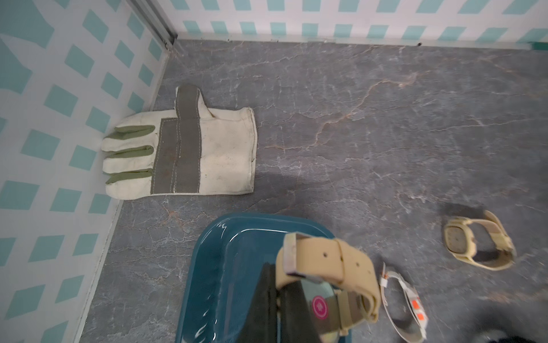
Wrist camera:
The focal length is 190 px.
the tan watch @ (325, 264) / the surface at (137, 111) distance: 17.1 inches
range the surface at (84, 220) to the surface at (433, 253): 19.6 inches
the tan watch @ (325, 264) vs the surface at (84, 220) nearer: the tan watch @ (325, 264)
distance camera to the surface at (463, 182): 10.1 inches
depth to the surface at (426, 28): 12.9 inches
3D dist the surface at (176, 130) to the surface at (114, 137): 4.2 inches
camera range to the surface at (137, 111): 14.6 inches
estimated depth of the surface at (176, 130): 12.4 inches
